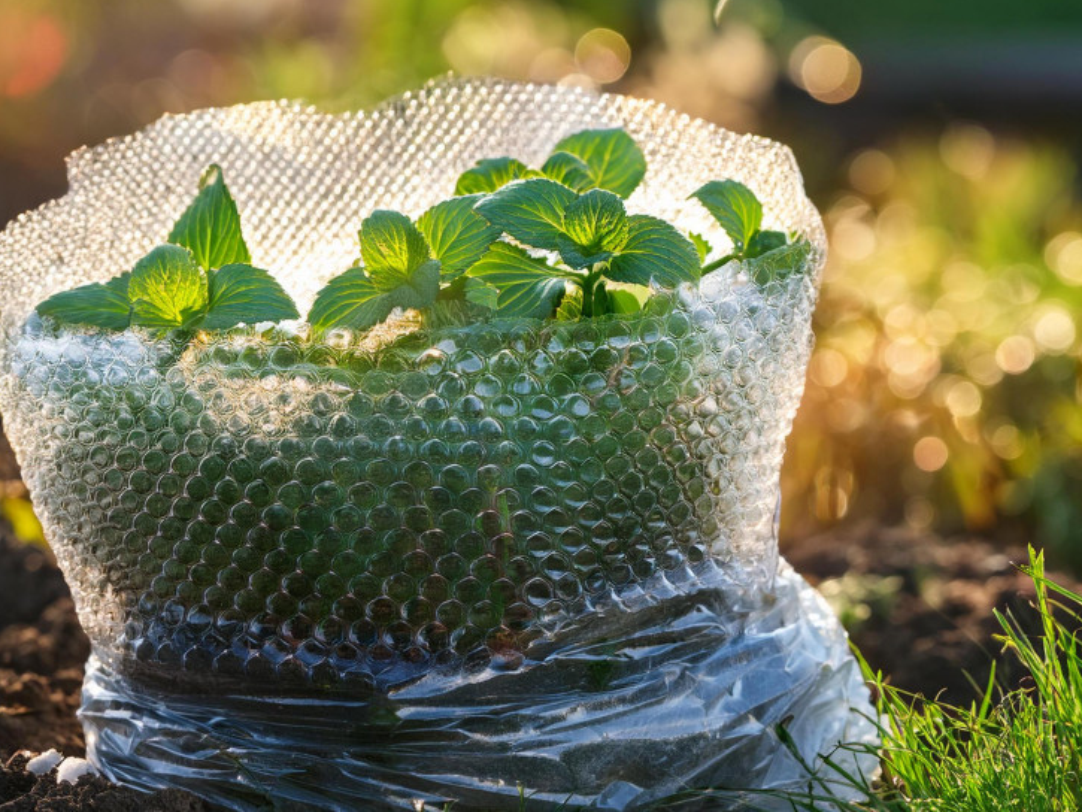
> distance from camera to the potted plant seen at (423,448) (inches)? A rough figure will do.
30 in
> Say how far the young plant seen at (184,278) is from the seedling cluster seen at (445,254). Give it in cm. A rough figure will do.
9 cm
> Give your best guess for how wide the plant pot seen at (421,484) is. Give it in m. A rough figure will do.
0.29 m
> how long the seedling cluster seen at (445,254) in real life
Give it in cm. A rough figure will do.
26 cm
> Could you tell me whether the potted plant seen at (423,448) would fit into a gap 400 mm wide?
yes
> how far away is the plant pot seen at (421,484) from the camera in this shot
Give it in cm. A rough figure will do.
75 cm
